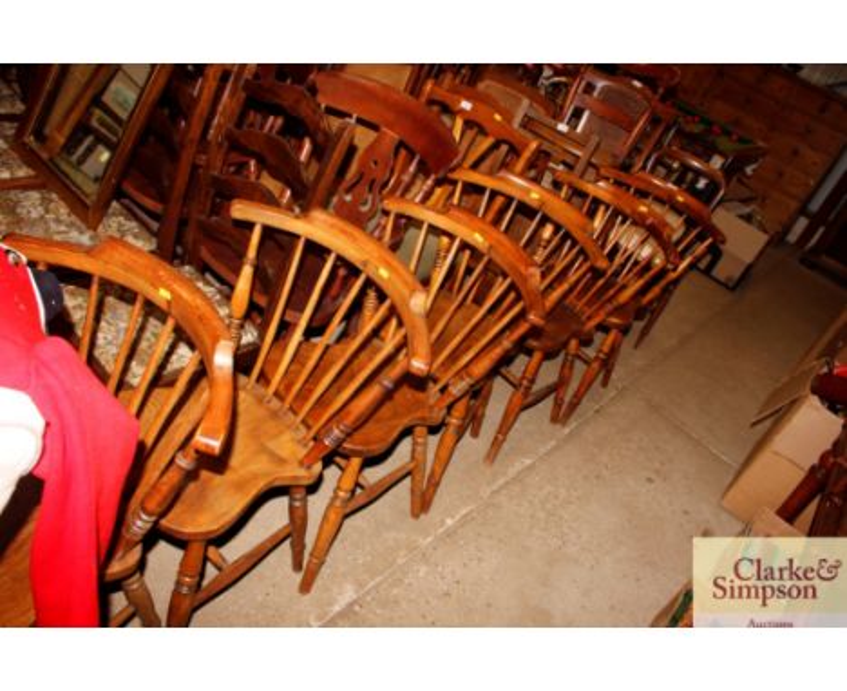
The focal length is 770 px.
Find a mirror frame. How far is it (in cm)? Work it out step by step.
Pixel: (118, 156)
Edge pixels: (46, 185), (172, 67)
Apparent size = √((172 - 46)² + (185 - 67)²) = 173 px
True size ≈ 38.1 cm
Depth = focal length · true size / apparent size = 770 · 38.1 / 173 = 169.6 cm
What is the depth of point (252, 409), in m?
1.526
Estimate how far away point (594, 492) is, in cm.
229.3
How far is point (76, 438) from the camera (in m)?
0.955
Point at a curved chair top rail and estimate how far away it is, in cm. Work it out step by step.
Pixel: (361, 259)
Edge pixels: (236, 199), (428, 331)
Apparent size = √((428 - 236)² + (331 - 199)²) = 233 px
True size ≈ 39.5 cm
Depth = focal length · true size / apparent size = 770 · 39.5 / 233 = 130.5 cm
